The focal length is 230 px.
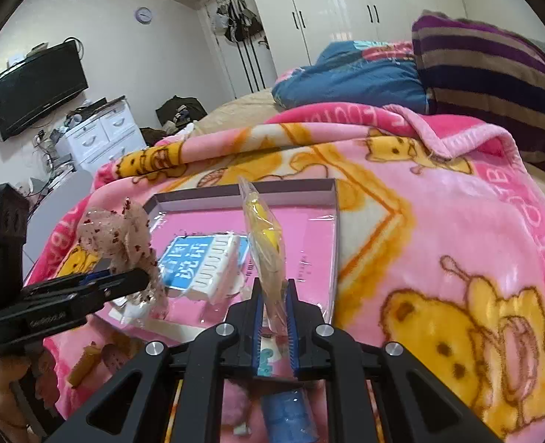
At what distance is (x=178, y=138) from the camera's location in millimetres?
677

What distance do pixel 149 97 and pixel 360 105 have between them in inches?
85.15

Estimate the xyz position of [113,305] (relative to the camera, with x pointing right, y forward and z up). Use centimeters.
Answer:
(-20.9, 22.9, -10.7)

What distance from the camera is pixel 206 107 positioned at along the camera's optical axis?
8.582 feet

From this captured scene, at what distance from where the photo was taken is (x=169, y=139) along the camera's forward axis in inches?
24.87

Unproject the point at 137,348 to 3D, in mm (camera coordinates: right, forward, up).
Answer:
(-145, 183, -133)

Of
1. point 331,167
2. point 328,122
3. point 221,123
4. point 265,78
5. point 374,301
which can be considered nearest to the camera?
point 374,301

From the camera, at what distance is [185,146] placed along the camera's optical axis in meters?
0.449

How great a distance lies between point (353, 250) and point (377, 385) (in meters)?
0.178

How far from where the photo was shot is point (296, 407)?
106mm

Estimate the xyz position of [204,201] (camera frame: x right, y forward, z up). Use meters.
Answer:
(-0.104, 0.340, 0.032)

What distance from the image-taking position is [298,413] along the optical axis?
0.337 ft

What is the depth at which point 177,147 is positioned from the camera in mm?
450

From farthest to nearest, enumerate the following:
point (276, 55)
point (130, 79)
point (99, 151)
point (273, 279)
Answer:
1. point (276, 55)
2. point (130, 79)
3. point (99, 151)
4. point (273, 279)

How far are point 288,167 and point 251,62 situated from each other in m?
3.031

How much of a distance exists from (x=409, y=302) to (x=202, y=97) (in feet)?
10.101

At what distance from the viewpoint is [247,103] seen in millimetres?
1123

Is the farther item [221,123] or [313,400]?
[221,123]

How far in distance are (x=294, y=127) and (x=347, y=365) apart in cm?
42.5

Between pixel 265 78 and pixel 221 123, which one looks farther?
pixel 265 78

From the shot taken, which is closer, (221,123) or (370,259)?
(370,259)

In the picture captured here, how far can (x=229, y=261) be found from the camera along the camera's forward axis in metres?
0.209

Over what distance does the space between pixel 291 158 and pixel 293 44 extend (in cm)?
233.4
